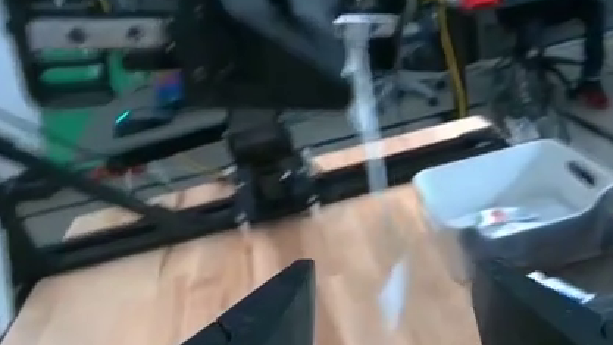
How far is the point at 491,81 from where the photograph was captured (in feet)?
7.389

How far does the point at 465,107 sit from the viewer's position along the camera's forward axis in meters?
2.723

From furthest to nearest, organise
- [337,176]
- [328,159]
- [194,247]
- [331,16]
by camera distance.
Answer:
[328,159] → [337,176] → [194,247] → [331,16]

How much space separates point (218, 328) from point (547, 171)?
0.603m

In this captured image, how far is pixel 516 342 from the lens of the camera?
78 millimetres

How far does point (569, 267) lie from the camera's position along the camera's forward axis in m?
0.481

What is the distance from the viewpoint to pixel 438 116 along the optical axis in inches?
125.58

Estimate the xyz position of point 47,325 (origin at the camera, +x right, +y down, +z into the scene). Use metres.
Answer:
(-0.322, 0.193, 0.620)

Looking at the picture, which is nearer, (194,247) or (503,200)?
(503,200)

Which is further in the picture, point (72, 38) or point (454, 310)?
point (454, 310)

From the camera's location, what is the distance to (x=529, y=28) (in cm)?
237.2

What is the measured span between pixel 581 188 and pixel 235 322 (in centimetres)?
57.0

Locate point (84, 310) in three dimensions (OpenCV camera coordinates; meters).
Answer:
(-0.281, 0.177, 0.627)

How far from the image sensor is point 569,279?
46.6 centimetres

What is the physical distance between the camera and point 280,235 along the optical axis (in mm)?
681

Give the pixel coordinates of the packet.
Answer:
(362, 93)

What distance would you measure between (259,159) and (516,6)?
215.1 centimetres
